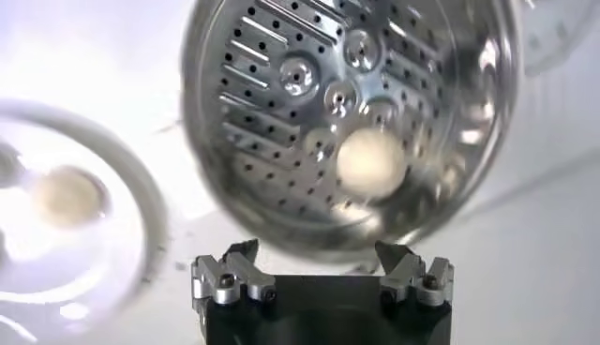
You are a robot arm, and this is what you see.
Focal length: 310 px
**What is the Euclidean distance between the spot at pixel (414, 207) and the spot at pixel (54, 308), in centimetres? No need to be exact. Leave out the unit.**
52

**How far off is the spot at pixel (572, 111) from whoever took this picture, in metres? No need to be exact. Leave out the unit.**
0.58

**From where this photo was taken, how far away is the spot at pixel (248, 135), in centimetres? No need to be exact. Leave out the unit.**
31

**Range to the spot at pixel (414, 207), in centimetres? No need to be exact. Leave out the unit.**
33

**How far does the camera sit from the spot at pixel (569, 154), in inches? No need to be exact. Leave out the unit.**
24

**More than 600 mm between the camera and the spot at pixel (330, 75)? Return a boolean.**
false

